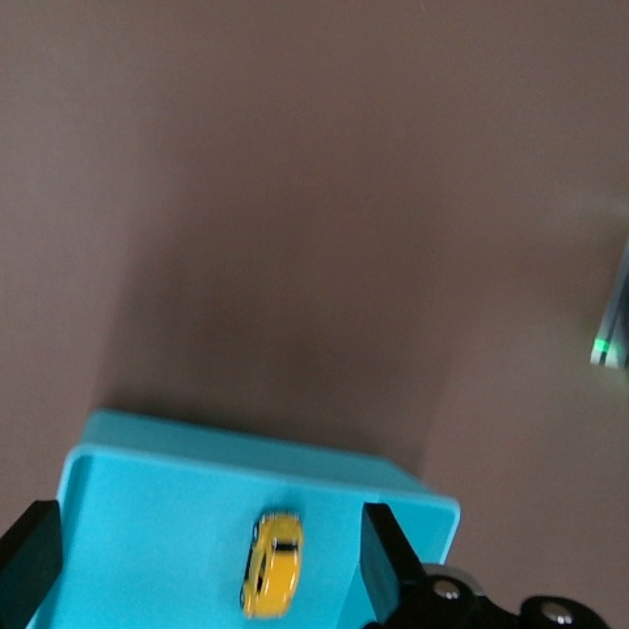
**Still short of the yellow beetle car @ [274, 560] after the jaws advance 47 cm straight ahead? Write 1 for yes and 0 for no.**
0

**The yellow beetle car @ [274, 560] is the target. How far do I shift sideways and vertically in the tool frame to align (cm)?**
right: 3.6 cm, down: 17.7 cm

